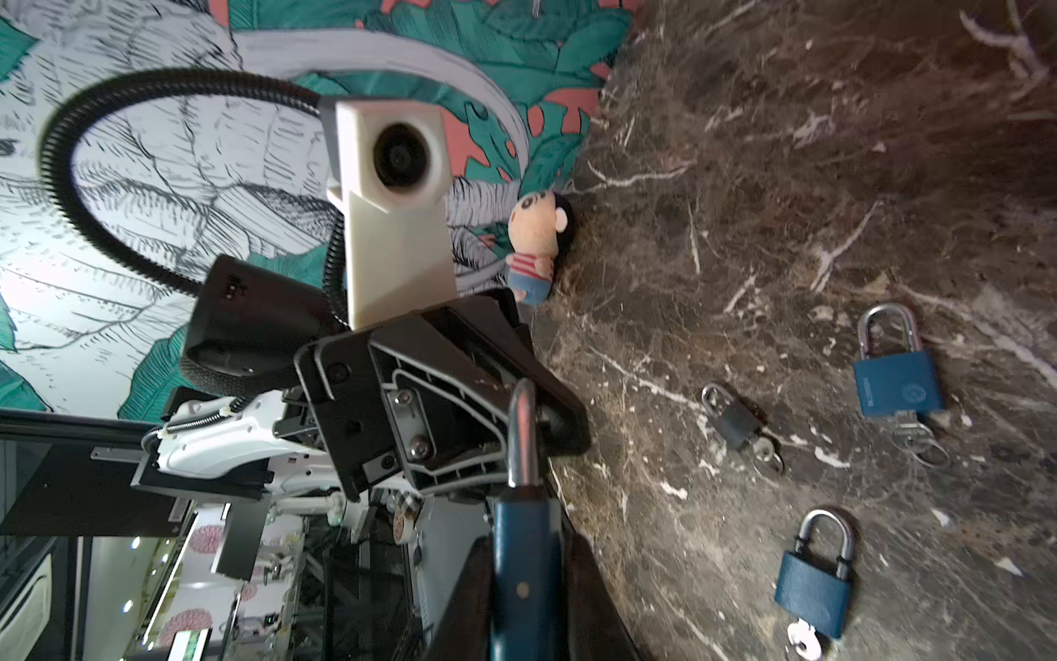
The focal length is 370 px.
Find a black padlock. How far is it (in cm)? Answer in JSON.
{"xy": [735, 423], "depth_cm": 31.4}
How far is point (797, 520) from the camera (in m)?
0.274
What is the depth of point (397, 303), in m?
0.151
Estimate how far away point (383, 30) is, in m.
0.542
